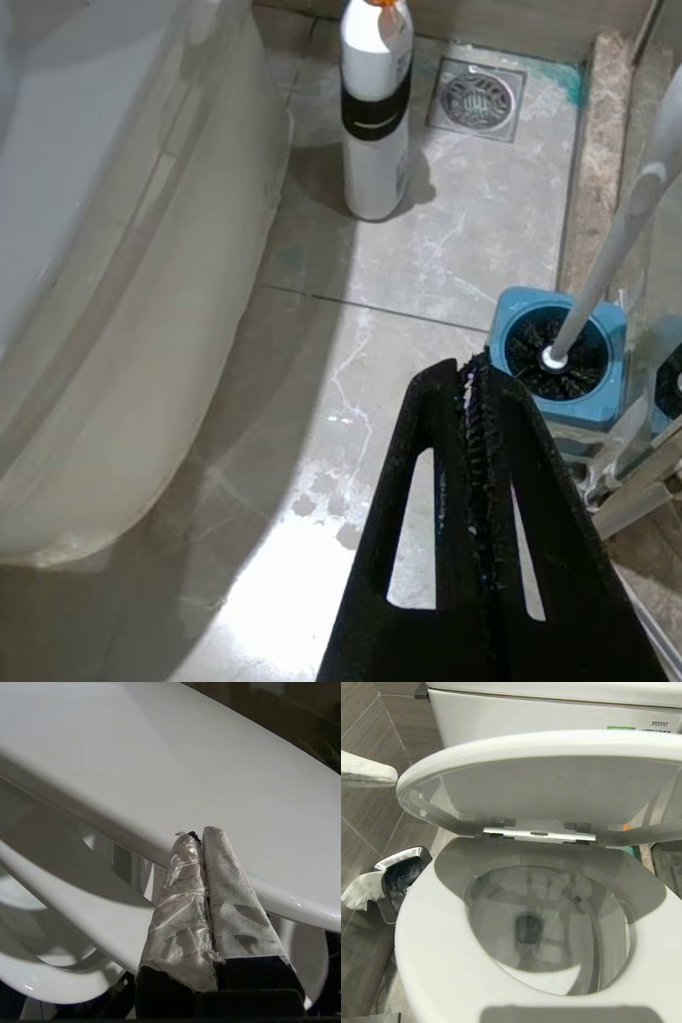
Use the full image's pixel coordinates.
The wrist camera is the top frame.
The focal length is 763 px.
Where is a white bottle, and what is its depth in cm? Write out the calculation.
Pixel: (376, 111)
Edges: (341, 111), (407, 111)
Size in pixels = 407 - 341 = 66 px
Actual size ≈ 5.9 cm
Depth = focal length * actual size / size in pixels = 763 * 5.9 / 66 = 68.2 cm
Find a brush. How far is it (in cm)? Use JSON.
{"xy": [645, 176], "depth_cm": 38.0}
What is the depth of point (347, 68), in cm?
62.0
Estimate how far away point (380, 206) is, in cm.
78.4
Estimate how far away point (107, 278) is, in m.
0.386
